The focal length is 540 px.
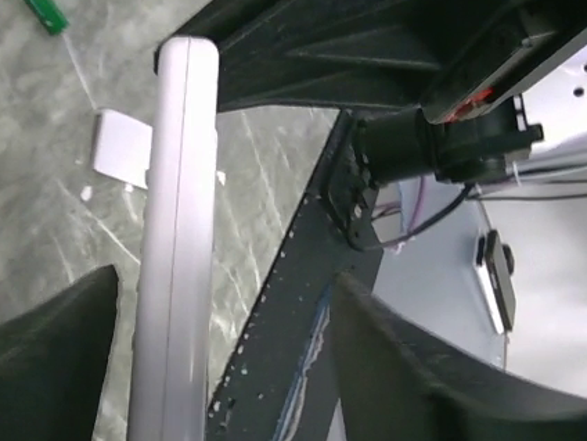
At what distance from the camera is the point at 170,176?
0.13 m

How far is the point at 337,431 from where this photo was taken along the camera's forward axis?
1.347 ft

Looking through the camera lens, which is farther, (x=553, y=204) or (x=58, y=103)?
(x=553, y=204)

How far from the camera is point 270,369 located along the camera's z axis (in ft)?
1.17

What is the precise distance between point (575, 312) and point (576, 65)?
2.589ft

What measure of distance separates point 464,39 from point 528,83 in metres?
0.03

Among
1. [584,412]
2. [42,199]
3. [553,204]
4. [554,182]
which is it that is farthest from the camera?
[553,204]

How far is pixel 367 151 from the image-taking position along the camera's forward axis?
0.50 metres

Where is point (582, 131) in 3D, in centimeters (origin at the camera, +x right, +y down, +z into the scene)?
(21.1, -6.6, 41.6)

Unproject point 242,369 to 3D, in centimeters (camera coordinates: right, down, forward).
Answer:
(-3.1, 9.1, 33.1)

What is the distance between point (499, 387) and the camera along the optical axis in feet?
0.25

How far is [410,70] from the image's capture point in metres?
0.17

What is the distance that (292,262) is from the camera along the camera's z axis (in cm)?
39.7

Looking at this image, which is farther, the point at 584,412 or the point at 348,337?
the point at 348,337

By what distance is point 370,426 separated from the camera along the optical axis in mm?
104

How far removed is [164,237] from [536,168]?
0.77 m

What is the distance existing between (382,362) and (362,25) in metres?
0.09

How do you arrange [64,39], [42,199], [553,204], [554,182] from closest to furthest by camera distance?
[42,199] → [64,39] → [554,182] → [553,204]

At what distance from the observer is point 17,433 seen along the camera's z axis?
0.08 meters

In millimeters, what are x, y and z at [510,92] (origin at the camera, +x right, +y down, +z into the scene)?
(63, -37, 163)

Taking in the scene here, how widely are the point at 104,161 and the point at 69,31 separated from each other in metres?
0.07

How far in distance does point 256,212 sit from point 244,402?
4.89 inches
